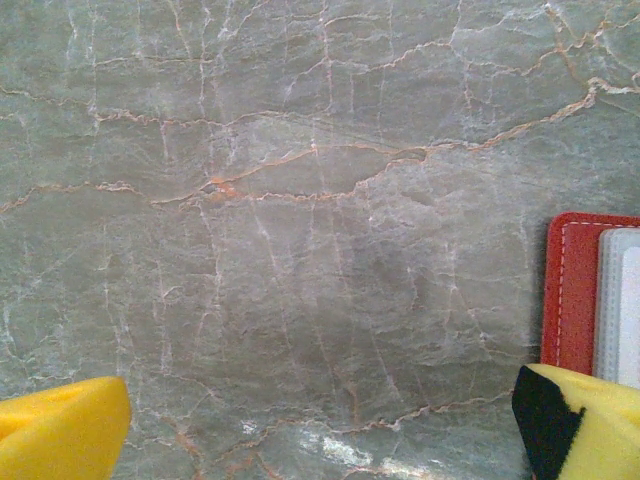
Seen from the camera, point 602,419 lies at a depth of 2.6 inches.
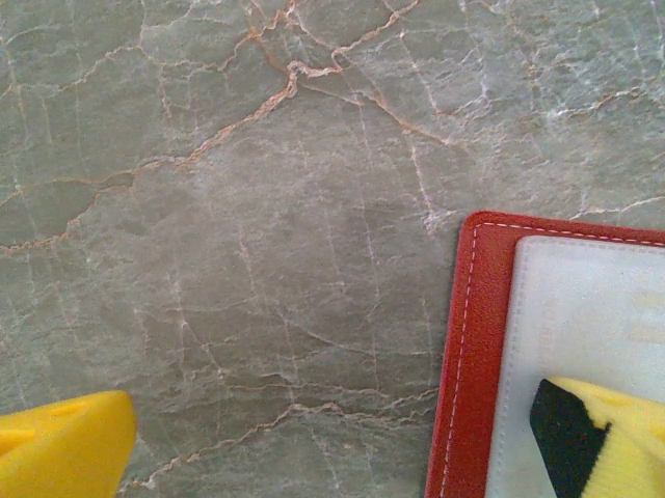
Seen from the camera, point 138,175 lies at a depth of 4.6 inches.
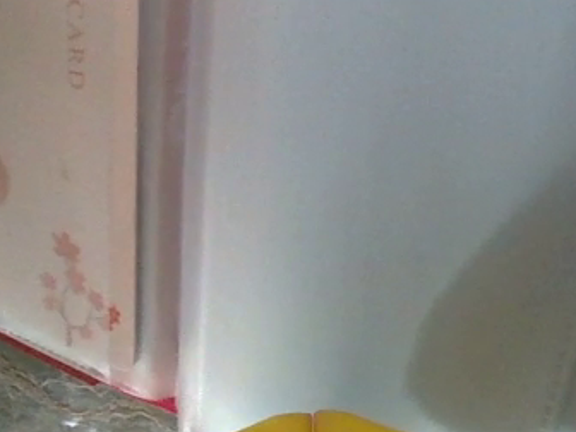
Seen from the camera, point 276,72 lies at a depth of 3.4 inches.
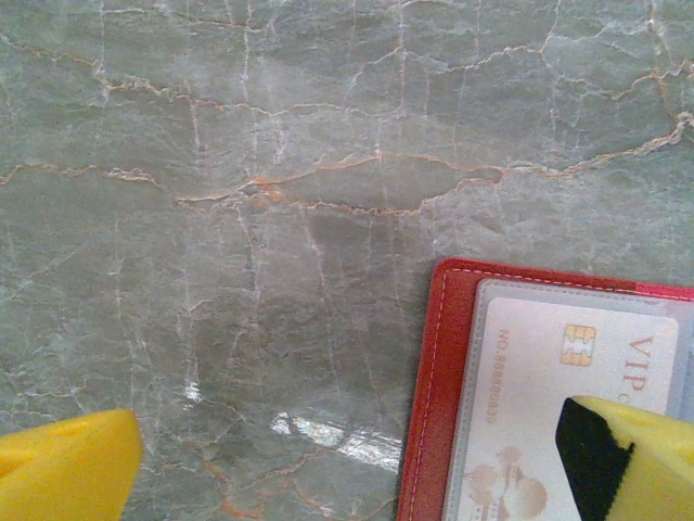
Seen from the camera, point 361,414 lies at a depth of 5.2 inches.
